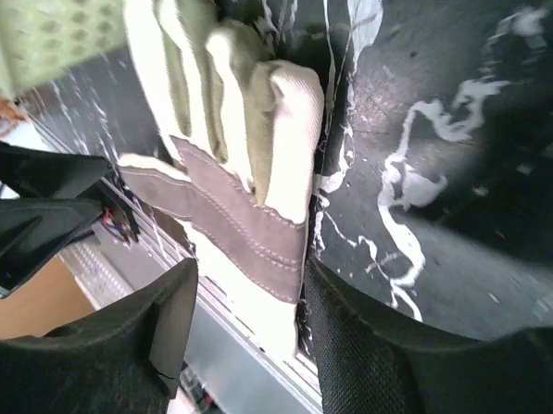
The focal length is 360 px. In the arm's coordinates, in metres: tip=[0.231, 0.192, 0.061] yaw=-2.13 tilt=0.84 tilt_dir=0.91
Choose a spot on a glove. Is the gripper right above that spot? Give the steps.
Glove: at (239, 113)
Going straight down, the gripper lands at: (333, 205)
Error right in the picture ≈ -0.046 m
Error up in the picture ≈ 0.036 m
Picture right, in the arm's axes = (cos(yaw), sin(yaw)) = (cos(-2.13), sin(-2.13)) = (-0.531, -0.848)
Picture up, in the arm's axes = (-sin(yaw), cos(yaw)) = (0.848, -0.531)
Move = error right * picture right + error up * picture up = -0.046 * (-0.531, -0.848) + 0.036 * (0.848, -0.531) = (0.055, 0.020) m
Target = tip + move = (0.231, 0.192) + (0.055, 0.020) = (0.286, 0.212) m
Length of the move = sqrt(0.055^2 + 0.020^2) = 0.059 m
Lined up (within 0.02 m)? 0.059 >= 0.02, so no
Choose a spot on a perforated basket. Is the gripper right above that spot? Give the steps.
Perforated basket: at (29, 34)
Going straight down, the gripper lands at: (333, 205)
Error right in the picture ≈ -0.134 m
Error up in the picture ≈ 0.060 m
Picture right, in the arm's axes = (cos(yaw), sin(yaw)) = (cos(-2.13), sin(-2.13)) = (-0.531, -0.848)
Picture up, in the arm's axes = (-sin(yaw), cos(yaw)) = (0.848, -0.531)
Move = error right * picture right + error up * picture up = -0.134 * (-0.531, -0.848) + 0.060 * (0.848, -0.531) = (0.122, 0.082) m
Target = tip + move = (0.231, 0.192) + (0.122, 0.082) = (0.353, 0.274) m
Length of the move = sqrt(0.122^2 + 0.082^2) = 0.147 m
Lined up (within 0.02 m)? 0.147 >= 0.02, so no
